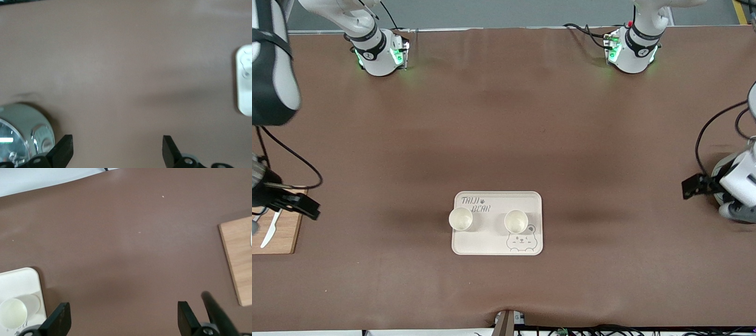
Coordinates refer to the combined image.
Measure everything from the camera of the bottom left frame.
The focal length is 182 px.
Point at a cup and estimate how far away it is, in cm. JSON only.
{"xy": [11, 312], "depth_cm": 47.8}
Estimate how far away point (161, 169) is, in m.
0.54
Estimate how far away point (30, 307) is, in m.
0.50
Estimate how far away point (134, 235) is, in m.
0.54
